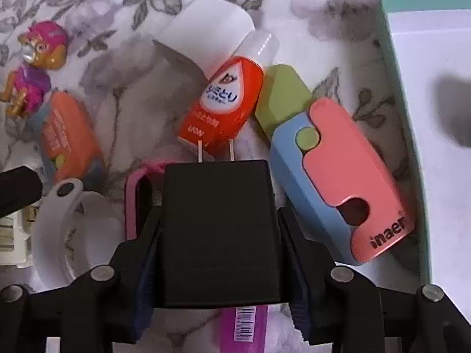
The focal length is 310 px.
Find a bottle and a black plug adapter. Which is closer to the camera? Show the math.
Bottle: at (225, 105), depth ≈ 14.6 cm
Black plug adapter: at (222, 254), depth ≈ 8.7 cm
Depths: 8.7 < 14.6
Answer: black plug adapter
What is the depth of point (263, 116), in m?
0.146
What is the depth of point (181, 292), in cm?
8.3
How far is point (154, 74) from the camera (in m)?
0.191
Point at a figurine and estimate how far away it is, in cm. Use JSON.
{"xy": [43, 43], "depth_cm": 21.1}
